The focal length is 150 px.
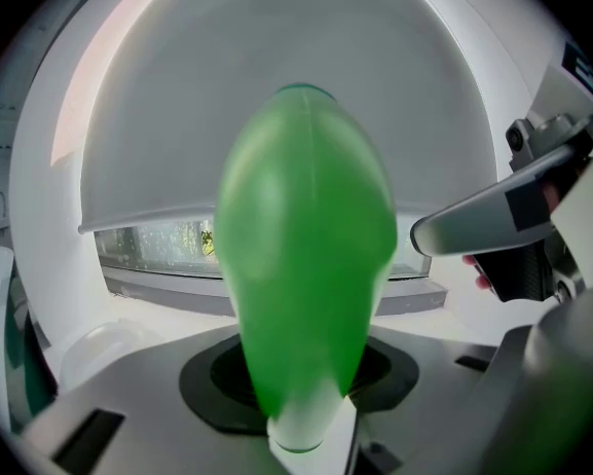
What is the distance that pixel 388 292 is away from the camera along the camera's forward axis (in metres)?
0.283

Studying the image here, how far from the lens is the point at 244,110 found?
0.133m

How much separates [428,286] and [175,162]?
0.508 metres

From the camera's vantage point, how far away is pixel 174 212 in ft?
0.488

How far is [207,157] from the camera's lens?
0.142m

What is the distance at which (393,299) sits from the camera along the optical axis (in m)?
0.265

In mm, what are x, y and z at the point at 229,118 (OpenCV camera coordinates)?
(-70, -126, 134)

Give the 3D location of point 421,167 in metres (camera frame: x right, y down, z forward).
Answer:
(0.138, -0.079, 0.137)

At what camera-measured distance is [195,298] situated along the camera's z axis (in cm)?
27.4

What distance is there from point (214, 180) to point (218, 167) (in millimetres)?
14

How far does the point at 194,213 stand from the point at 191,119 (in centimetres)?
11.2

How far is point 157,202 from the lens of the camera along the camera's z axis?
151mm

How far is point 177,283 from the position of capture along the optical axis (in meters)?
0.304

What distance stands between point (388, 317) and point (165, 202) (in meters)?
0.401

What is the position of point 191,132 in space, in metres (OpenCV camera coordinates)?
(-0.118, -0.120, 0.138)

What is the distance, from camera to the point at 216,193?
5.78 inches
